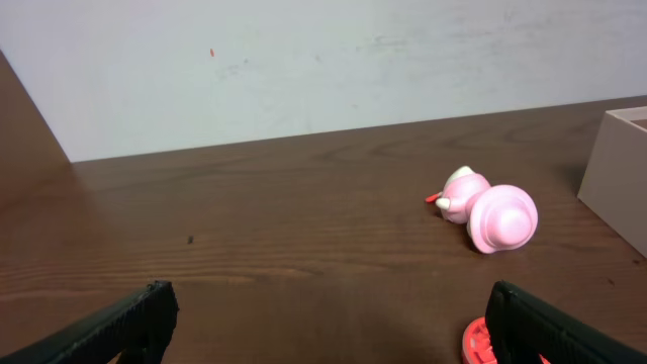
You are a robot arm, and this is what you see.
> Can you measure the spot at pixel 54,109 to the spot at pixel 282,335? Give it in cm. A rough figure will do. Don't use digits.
sixty-four centimetres
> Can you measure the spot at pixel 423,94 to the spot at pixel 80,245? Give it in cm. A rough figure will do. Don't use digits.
fifty-seven centimetres
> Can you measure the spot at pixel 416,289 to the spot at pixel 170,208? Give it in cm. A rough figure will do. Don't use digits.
thirty-five centimetres
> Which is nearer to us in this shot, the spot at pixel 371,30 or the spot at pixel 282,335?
the spot at pixel 282,335
